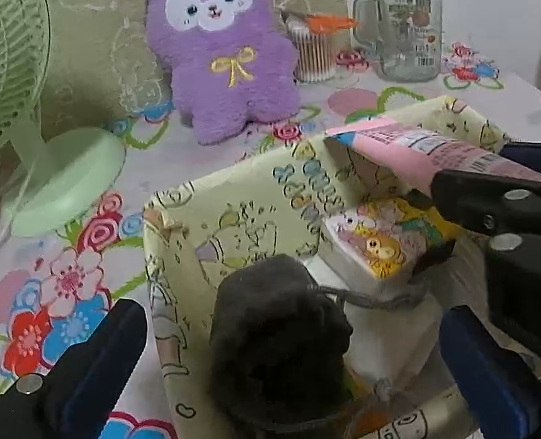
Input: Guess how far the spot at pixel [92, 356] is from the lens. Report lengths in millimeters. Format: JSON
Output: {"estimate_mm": 81}
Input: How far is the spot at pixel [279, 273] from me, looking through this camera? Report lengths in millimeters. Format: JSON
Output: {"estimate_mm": 162}
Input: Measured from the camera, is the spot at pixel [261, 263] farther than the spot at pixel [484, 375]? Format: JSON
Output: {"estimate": true}
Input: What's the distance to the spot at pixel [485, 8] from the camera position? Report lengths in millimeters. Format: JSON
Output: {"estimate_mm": 506}
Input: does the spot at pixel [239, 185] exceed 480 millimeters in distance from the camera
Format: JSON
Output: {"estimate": false}
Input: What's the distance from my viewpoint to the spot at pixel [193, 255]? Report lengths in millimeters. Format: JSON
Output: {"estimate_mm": 220}
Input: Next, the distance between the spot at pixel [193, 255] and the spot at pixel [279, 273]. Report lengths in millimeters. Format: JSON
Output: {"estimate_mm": 75}
